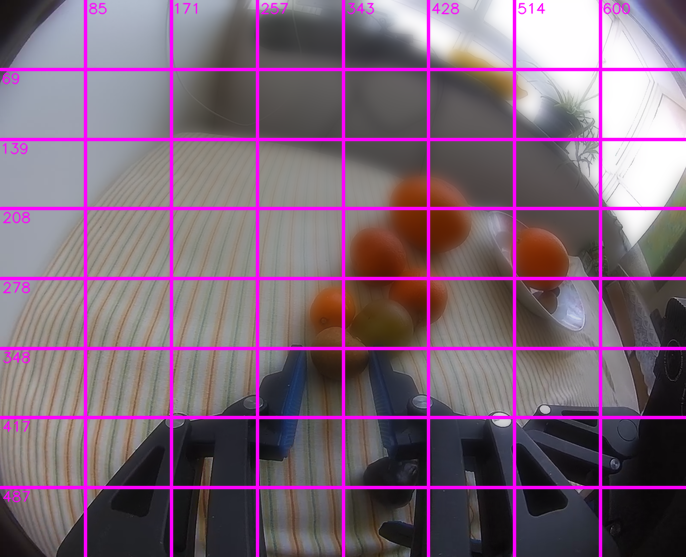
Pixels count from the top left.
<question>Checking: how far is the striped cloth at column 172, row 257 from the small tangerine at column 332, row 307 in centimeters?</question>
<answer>approx. 10.3 centimeters</answer>
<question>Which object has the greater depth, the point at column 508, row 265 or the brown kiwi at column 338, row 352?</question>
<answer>the point at column 508, row 265</answer>
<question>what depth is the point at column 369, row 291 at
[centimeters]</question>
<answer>approx. 17.0 centimeters</answer>
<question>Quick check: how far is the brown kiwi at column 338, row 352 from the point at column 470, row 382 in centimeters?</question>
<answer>approx. 9.4 centimeters</answer>
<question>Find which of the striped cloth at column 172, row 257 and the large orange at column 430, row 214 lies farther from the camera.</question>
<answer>the large orange</answer>
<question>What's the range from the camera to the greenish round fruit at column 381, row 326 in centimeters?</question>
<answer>approx. 13.0 centimeters</answer>
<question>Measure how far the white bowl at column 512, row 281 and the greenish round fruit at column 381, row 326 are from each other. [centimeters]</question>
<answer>approx. 16.1 centimeters</answer>
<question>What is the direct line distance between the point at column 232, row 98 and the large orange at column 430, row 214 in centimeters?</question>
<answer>approx. 40.2 centimeters</answer>
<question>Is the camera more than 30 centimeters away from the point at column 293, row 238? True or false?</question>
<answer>false</answer>
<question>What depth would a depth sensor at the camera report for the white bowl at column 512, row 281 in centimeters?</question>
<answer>approx. 20.6 centimeters</answer>
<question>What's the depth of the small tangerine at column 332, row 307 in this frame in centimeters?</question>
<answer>approx. 13.1 centimeters</answer>
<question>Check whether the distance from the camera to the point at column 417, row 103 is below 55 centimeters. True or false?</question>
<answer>true</answer>
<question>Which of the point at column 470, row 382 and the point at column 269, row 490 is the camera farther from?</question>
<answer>the point at column 470, row 382</answer>
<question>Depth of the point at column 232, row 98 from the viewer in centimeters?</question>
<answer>approx. 34.4 centimeters</answer>
